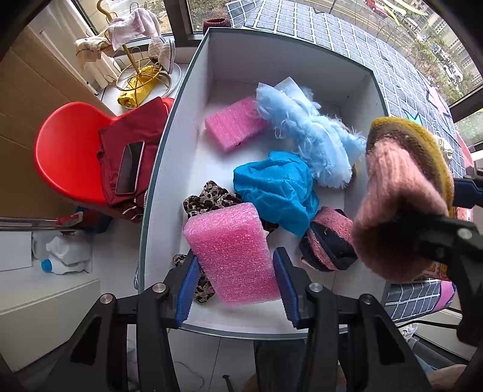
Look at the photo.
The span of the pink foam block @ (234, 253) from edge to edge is four centimetres.
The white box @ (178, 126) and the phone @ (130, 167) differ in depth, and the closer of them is the white box.
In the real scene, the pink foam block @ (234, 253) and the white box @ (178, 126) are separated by eleven centimetres, point to point.
